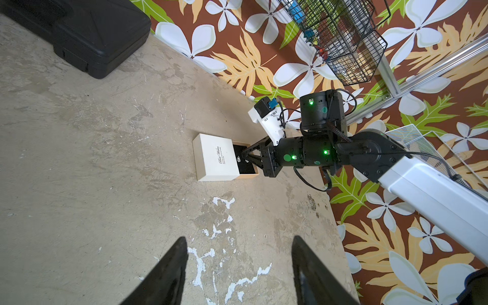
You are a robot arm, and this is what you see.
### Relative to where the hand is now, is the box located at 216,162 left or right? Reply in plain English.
Left, no doubt.

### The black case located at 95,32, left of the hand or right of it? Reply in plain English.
From what I can see, left.

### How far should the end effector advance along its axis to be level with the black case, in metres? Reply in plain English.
0.268m forward.

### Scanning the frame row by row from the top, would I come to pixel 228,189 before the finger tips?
Yes.

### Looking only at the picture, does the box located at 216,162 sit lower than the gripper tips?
No.

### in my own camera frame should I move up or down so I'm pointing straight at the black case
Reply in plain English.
Shift up, then it points at the black case.

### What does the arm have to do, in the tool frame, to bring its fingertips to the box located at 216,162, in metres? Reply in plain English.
Move the gripper 0.056m left, 0.101m down and 0.255m forward.

